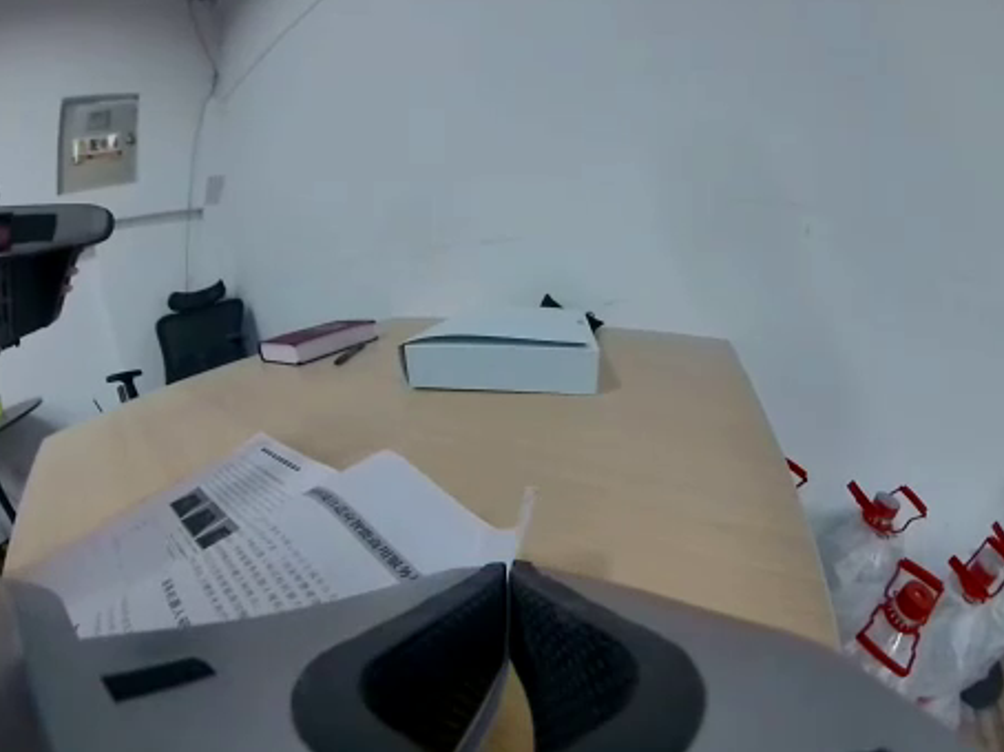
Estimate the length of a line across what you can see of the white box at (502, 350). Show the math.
True size ~ 23.8 cm
Edge pixels: (401, 350), (598, 350)
Size in the image = 598 - 401 = 197 px
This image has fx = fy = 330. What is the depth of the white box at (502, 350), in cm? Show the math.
Distance = focal length * true size / size in the image = 330 * 23.8 / 197 = 39.9 cm
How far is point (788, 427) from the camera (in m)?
0.65
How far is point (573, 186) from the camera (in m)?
0.69
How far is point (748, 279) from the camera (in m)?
0.59
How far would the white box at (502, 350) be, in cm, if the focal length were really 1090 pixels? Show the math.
Distance = focal length * true size / size in the image = 1090 * 23.8 / 197 = 131.7 cm
